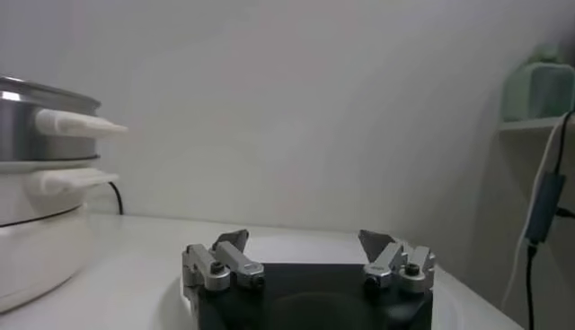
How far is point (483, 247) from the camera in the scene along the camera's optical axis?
2.437 ft

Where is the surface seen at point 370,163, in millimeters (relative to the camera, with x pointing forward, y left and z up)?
(699, -187, 11)

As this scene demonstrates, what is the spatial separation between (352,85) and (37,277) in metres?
0.625

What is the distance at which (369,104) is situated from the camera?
686 millimetres

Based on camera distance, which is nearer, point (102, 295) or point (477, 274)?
point (102, 295)

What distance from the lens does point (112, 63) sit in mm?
645

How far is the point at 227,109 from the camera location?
0.665 metres

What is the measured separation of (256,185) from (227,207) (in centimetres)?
8.4

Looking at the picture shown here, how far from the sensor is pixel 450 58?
0.690 meters

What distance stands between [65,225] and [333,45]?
59.2cm

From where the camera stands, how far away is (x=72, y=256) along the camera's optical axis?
336 millimetres

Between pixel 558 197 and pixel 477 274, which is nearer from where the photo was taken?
pixel 558 197

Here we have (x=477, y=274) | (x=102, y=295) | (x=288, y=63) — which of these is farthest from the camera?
(x=477, y=274)

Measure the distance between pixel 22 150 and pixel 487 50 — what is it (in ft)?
2.839

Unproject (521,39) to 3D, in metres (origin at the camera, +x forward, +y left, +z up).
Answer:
(0.699, -0.546, 0.307)

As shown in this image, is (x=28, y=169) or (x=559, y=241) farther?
(x=559, y=241)

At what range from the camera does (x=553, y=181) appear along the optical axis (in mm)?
514

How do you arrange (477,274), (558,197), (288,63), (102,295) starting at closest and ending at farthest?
(102,295)
(558,197)
(288,63)
(477,274)

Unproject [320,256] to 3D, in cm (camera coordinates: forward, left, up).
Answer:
(48.9, -4.8, -14.4)

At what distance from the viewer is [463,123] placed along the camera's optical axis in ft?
2.322

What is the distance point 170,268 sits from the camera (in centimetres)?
40.6

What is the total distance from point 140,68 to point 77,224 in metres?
0.424

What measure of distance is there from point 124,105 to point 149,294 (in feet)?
1.559
